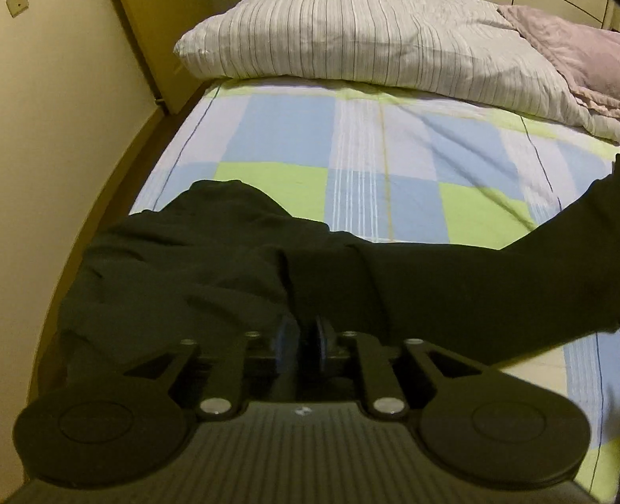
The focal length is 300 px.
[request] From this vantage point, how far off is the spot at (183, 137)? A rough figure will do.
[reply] Close to 16 inches.
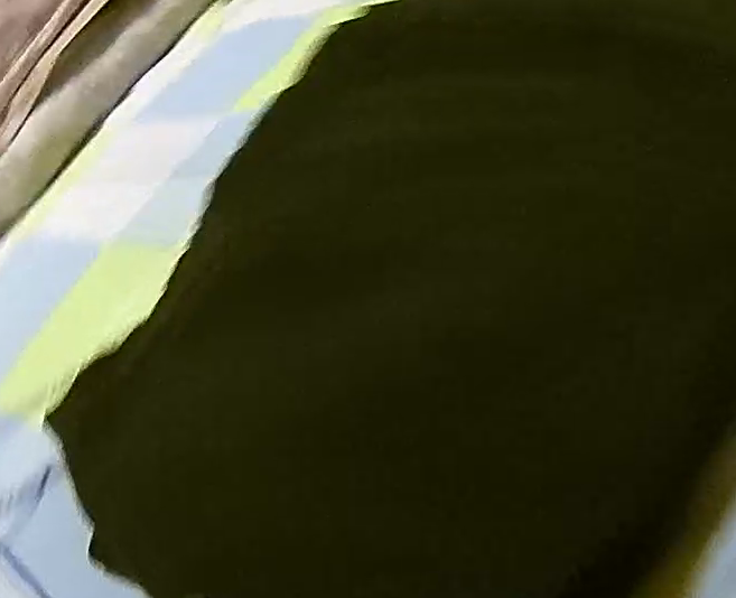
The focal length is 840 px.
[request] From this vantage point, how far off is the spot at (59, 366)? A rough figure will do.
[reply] Close to 21 inches.
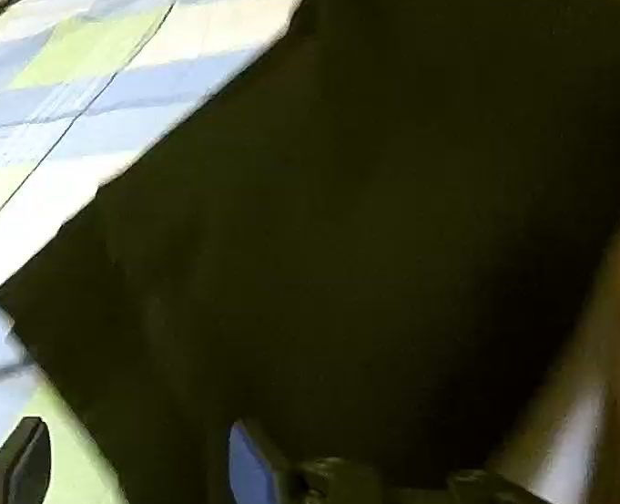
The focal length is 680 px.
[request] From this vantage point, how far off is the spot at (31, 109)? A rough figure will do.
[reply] Close to 24 inches.
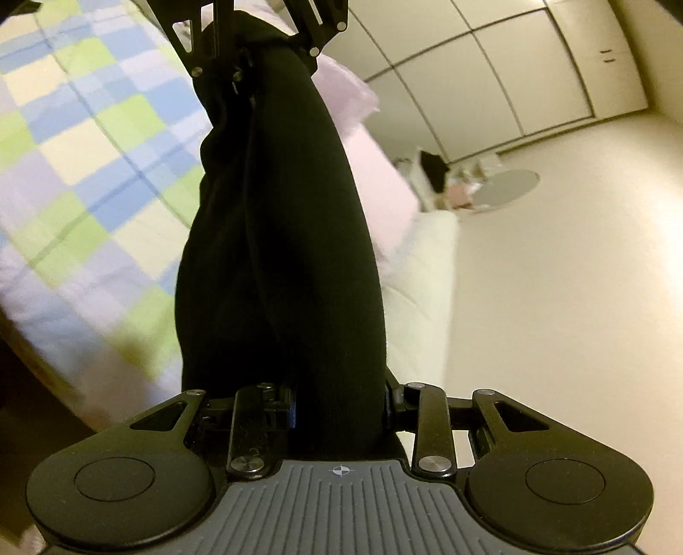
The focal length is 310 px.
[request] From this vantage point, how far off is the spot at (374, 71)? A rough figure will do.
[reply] Close to 59 inches.
